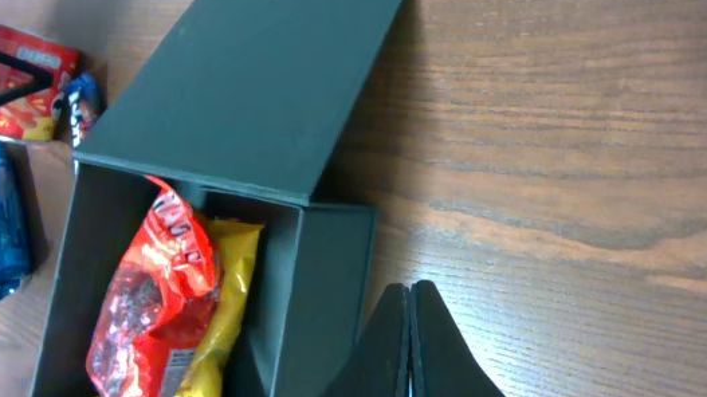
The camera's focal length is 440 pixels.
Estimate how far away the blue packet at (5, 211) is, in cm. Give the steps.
Physical size ≈ 14.8 cm
Endpoints: (5, 150), (5, 297)
Apparent size = 297 - 150 = 147 px
Depth = focal length · physical size / apparent size = 440 · 14.8 / 147 = 44.3 cm
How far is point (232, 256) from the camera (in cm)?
29.9
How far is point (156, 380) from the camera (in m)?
0.27
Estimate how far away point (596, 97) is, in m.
0.24
